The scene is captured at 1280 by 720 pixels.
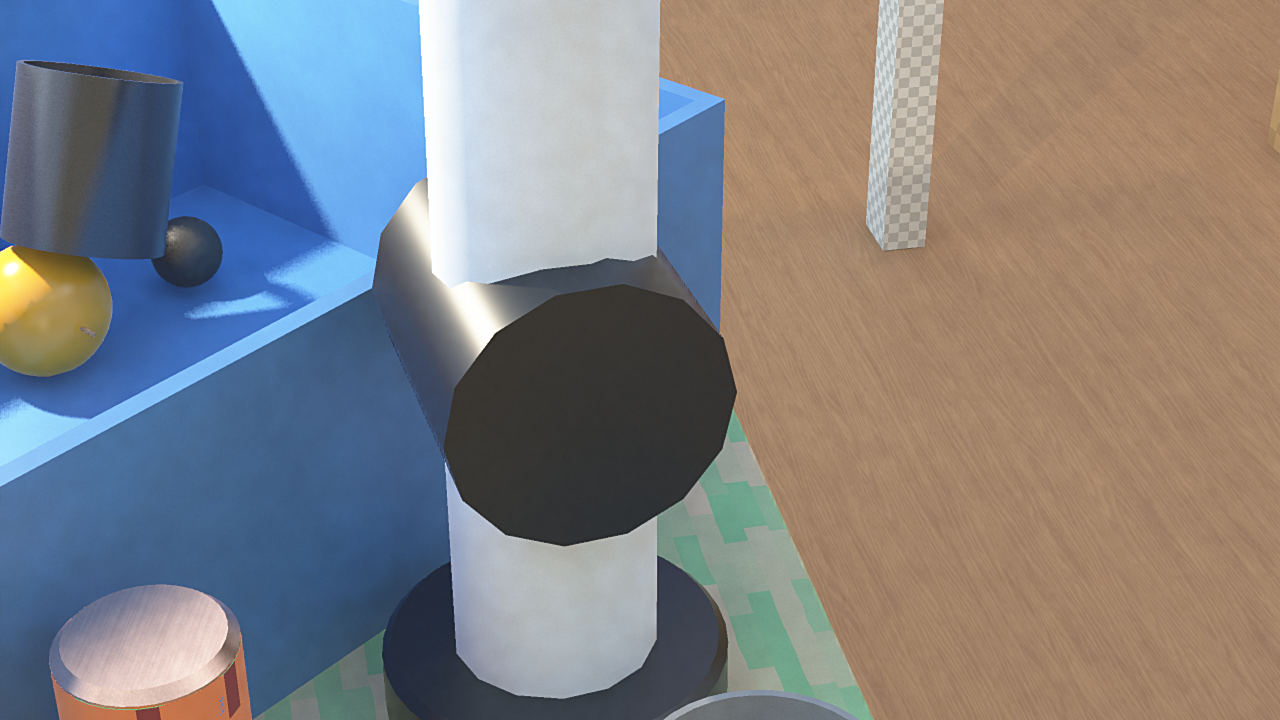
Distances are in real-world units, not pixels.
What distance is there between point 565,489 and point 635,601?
0.294 feet

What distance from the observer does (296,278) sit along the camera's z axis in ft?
3.94

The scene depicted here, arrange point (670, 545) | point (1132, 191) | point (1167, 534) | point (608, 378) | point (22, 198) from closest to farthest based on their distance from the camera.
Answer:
point (608, 378) → point (670, 545) → point (22, 198) → point (1167, 534) → point (1132, 191)

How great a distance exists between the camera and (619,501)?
78.3 cm

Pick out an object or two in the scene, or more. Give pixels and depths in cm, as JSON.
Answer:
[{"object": "mug", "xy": [90, 160], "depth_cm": 105.3}]

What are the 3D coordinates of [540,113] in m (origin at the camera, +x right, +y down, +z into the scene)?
(-0.033, -0.083, 0.713)

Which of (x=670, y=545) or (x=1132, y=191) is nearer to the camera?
(x=670, y=545)

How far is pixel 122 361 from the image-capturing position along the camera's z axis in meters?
1.13

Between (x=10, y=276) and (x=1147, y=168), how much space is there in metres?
2.29

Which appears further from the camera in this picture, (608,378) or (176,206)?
(176,206)

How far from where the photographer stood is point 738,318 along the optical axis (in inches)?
107.46

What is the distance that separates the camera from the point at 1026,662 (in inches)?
84.59

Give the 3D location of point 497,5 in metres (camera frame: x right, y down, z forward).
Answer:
(-0.047, -0.116, 0.696)

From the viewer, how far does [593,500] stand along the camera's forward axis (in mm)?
779

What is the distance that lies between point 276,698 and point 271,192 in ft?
1.44

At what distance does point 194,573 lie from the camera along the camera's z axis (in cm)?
83.1

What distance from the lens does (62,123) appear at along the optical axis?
3.443ft

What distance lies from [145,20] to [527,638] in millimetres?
549
